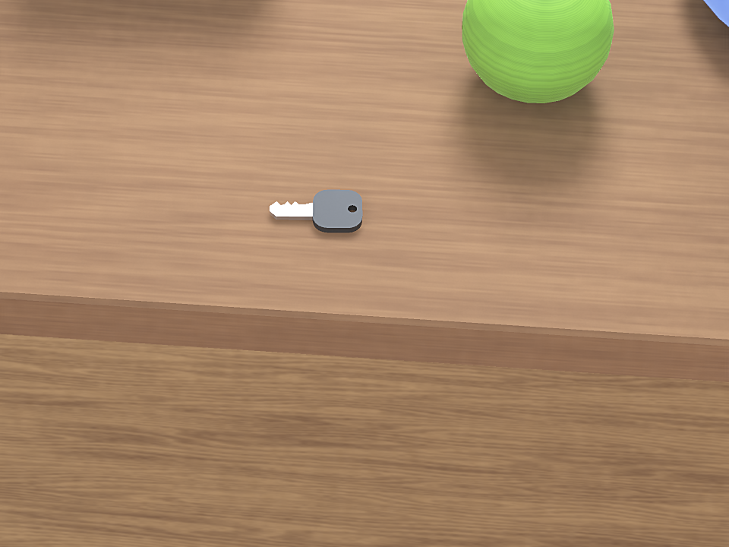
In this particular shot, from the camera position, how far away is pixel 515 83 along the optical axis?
2.378 feet

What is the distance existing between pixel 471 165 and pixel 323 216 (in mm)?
73

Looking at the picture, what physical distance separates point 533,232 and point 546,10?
0.314 ft

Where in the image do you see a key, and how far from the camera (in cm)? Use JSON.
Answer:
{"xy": [326, 211], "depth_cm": 71.0}

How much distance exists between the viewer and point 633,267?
700 mm

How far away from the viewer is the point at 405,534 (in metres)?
1.519

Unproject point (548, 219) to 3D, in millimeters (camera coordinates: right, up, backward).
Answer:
(80, 23, -715)

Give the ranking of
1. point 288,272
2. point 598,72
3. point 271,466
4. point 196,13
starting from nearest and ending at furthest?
point 288,272, point 598,72, point 196,13, point 271,466

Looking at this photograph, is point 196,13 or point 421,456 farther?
point 421,456

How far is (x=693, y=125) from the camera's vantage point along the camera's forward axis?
750 mm

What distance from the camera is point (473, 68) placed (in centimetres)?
74.2

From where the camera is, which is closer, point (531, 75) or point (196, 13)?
point (531, 75)

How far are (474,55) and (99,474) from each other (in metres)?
0.917

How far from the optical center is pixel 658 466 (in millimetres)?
1569

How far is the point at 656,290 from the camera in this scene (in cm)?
69.3

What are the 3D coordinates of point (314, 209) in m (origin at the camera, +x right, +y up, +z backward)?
(-0.022, 0.028, -0.711)

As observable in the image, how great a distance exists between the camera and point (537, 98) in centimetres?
73.2

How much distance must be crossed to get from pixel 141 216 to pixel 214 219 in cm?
3.2
